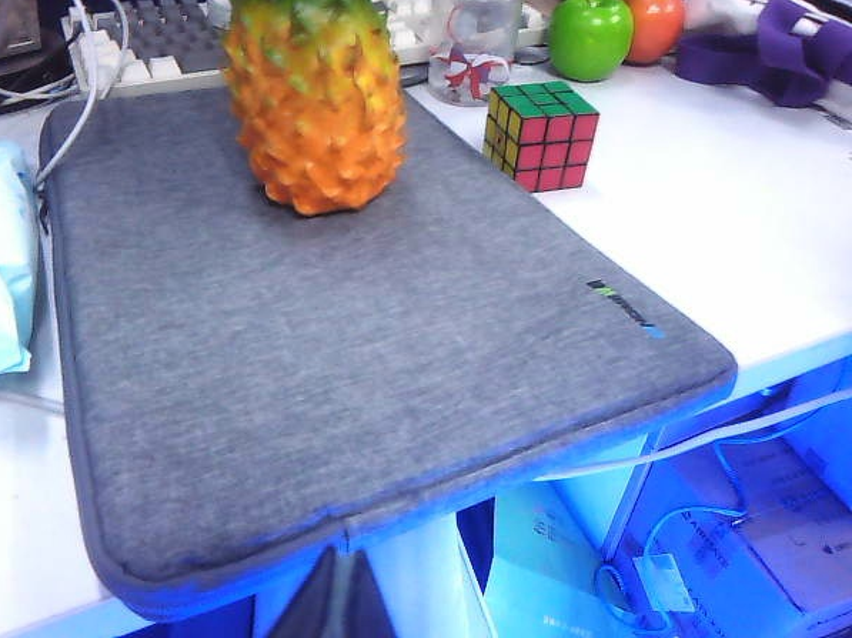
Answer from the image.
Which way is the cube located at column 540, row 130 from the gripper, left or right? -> right
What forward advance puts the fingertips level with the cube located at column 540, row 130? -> roughly 36.5 cm
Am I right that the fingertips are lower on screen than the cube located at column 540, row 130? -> yes
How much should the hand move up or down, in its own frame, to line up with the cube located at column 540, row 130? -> 3.2 cm down
